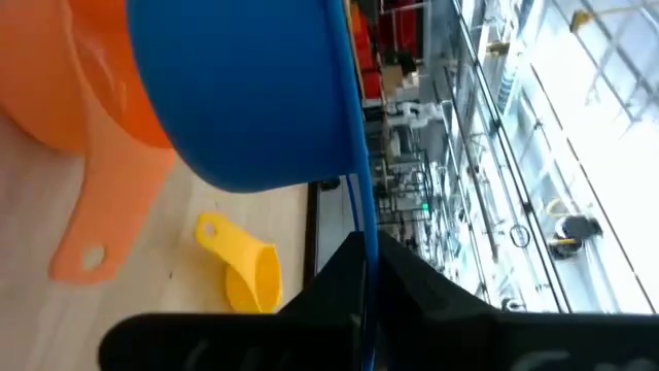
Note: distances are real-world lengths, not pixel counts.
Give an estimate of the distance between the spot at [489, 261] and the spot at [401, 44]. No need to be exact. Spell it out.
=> Three hundred two centimetres
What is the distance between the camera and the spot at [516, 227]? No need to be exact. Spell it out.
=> Three hundred ninety-seven centimetres
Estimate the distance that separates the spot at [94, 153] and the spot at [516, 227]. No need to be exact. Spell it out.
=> Four hundred fifty-two centimetres
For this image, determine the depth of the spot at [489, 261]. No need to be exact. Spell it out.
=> Four hundred twenty-seven centimetres
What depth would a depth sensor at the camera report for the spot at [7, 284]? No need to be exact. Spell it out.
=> Thirteen centimetres
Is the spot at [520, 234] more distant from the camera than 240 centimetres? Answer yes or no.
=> Yes
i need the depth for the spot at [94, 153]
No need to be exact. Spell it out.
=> Twelve centimetres
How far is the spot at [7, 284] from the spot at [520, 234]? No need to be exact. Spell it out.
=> Four hundred fifty-one centimetres
